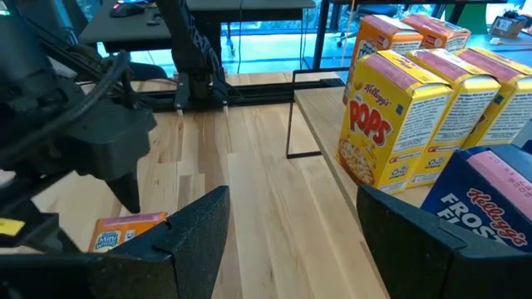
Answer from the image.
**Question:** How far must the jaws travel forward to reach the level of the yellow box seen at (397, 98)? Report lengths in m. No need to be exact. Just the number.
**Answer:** 0.11

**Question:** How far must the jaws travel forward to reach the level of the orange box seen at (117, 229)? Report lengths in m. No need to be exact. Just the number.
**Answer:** 0.12

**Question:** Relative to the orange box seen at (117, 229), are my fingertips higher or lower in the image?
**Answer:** higher

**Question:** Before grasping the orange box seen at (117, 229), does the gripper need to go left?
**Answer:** yep

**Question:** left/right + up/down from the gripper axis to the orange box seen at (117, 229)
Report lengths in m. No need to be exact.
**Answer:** 0.16 left / 0.11 down

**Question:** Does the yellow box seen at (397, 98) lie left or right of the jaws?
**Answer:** right

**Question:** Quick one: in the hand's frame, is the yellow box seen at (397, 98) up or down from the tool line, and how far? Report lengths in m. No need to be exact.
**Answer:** 0.02 up

